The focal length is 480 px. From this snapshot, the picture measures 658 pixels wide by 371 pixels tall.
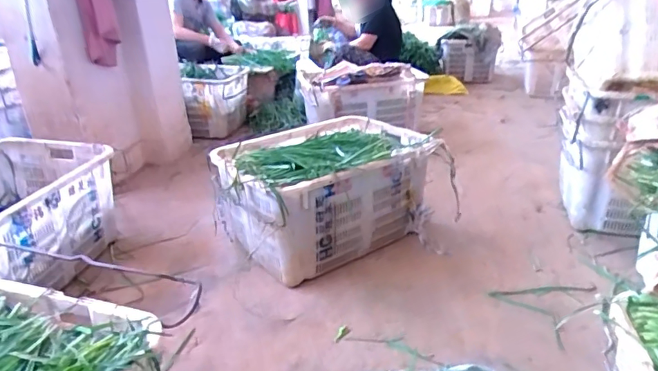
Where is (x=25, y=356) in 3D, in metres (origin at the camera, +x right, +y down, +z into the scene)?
(-0.470, 0.263, 0.740)

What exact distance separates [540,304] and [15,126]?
2092 mm

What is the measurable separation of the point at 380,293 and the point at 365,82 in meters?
1.121

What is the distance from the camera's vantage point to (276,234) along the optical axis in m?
1.295

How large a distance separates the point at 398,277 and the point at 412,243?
13.3cm

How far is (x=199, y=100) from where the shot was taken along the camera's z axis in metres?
2.392

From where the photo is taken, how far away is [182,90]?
234.5 centimetres

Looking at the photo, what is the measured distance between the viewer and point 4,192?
156.4 centimetres

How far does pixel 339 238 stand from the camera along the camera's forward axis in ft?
4.637

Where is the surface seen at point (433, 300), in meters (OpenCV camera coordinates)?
(0.287, 0.317, 1.318)

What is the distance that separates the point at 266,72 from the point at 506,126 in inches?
49.62

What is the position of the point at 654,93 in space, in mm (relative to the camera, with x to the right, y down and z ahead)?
(881, -248, 1296)

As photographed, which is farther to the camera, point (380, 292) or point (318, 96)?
point (318, 96)

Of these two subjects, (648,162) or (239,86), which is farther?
(239,86)

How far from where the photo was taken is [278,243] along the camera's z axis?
1.321 m

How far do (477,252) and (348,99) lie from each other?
1016 millimetres

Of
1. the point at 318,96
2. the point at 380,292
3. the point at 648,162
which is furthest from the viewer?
the point at 318,96

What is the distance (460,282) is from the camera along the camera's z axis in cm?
137.7

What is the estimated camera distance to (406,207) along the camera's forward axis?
58.32 inches

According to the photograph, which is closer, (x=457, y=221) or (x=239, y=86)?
(x=457, y=221)

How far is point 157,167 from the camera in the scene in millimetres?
2142

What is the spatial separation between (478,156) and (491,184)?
0.225 metres

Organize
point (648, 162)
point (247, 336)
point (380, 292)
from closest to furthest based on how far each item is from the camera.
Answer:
1. point (648, 162)
2. point (247, 336)
3. point (380, 292)
